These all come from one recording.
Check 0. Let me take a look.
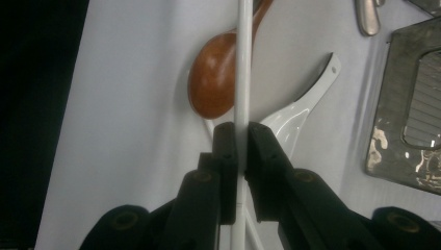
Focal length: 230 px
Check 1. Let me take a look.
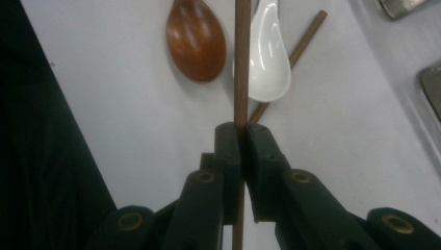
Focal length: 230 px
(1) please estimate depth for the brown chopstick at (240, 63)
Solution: 83 millimetres.
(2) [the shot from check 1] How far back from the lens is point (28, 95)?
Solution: 208 millimetres.
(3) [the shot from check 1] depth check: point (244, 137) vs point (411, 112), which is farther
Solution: Point (411, 112).
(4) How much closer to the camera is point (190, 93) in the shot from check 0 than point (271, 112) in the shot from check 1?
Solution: 33 millimetres.
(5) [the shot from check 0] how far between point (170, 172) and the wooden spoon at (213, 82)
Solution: 70 millimetres.
